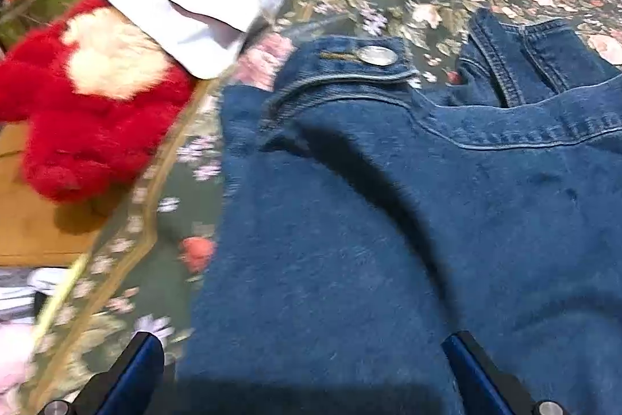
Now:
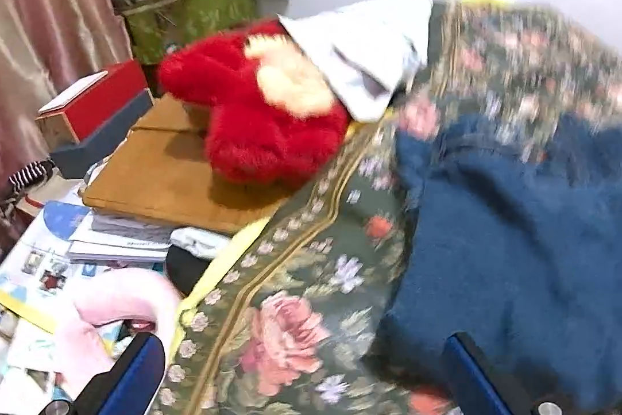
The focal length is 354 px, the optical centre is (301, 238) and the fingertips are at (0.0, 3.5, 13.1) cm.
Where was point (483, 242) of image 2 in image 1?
[335, 246]
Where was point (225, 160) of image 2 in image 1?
[43, 183]
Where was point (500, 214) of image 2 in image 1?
[368, 192]
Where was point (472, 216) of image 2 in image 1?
[320, 205]
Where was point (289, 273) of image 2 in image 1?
[79, 360]
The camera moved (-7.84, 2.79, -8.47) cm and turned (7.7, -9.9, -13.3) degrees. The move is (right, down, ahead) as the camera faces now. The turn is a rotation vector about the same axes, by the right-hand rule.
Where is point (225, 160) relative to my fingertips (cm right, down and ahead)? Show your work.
In image 1: (43, 183)
Lens distortion: too large to triangulate
Depth by eye ≈ 35.6 cm
Right of the camera ≈ -7.9 cm
Down from the camera ≈ -8.2 cm
Offset = (right, down, depth) - fingertips = (-7.9, -8.2, 35.6) - (0.0, 3.5, 13.1) = (-7.9, -11.7, 22.5) cm
If I closed now, would that point be between the fingertips? no
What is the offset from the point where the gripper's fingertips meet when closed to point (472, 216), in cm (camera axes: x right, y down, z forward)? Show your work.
In image 1: (320, 205)
Lens distortion: too large to triangulate
Depth by eye ≈ 20.9 cm
Right of the camera ≈ 11.0 cm
Down from the camera ≈ -1.4 cm
Offset = (right, down, depth) - fingertips = (11.0, -1.4, 20.9) - (0.0, 3.5, 13.1) = (11.0, -4.9, 7.8) cm
If I closed now, would that point be between the fingertips? no
